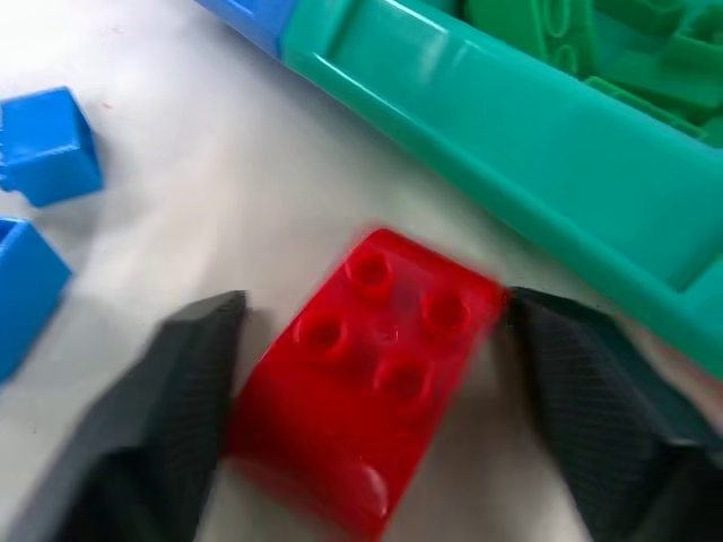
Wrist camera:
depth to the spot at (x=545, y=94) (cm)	7.8
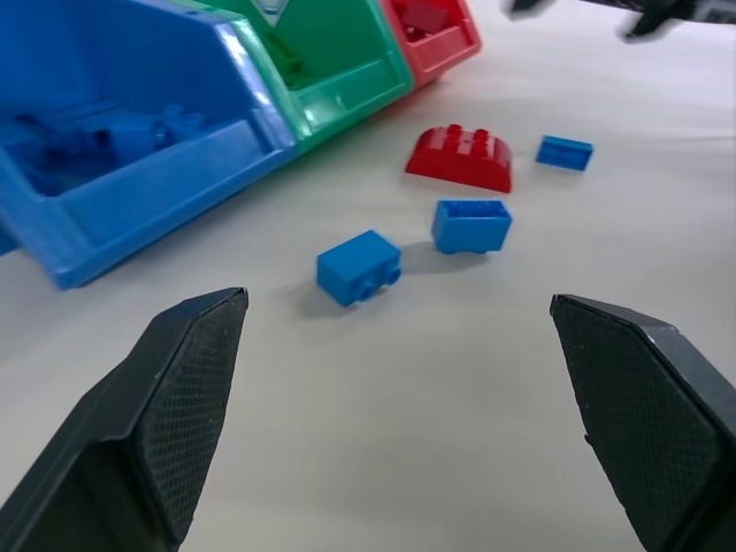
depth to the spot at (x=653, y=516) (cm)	6.7
